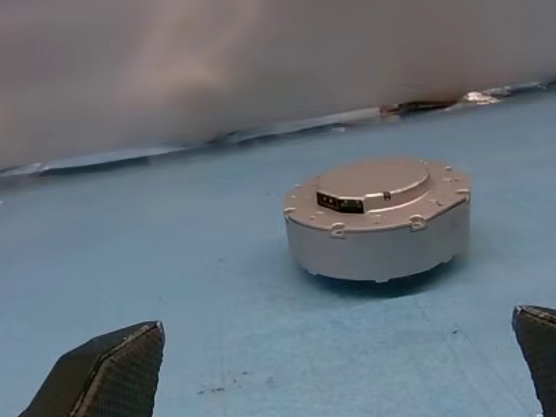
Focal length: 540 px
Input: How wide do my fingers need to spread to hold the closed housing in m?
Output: Approximately 0.092 m.
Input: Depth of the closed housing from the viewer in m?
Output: Approximately 0.255 m.
